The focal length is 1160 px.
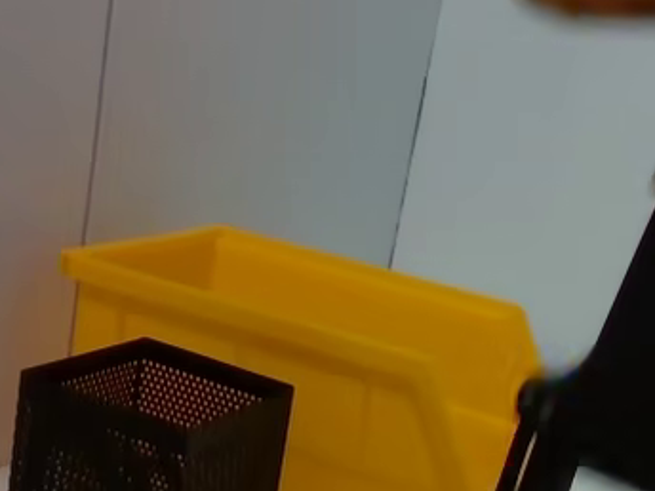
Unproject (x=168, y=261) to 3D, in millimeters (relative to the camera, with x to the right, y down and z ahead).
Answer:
(-81, 9, 600)

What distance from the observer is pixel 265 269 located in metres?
0.636

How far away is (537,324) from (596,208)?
0.105m

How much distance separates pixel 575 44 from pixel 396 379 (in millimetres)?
490

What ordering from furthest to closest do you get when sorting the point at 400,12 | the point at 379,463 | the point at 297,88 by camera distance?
the point at 400,12
the point at 297,88
the point at 379,463

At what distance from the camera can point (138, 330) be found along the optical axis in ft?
1.725

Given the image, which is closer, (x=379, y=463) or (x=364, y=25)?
(x=379, y=463)

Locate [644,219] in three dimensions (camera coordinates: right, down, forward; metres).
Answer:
(0.243, -0.020, 0.884)

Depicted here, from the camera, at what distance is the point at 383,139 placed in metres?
0.894

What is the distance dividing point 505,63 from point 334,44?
183 mm

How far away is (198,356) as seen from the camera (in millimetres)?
453

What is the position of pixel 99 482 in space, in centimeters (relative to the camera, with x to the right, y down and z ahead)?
(-7.7, 8.1, 39.4)

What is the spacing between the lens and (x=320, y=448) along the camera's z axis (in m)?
0.497

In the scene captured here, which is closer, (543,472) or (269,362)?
(543,472)

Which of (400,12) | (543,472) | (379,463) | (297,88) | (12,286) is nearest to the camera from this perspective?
(543,472)

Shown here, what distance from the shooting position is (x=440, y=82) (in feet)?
3.054

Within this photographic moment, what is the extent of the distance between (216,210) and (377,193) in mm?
237

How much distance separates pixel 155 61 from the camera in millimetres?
615

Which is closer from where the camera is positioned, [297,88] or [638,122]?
[297,88]

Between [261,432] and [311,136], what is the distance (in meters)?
0.395

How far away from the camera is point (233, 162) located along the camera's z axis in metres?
0.706

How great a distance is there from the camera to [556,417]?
0.379 metres

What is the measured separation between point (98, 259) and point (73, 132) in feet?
0.253
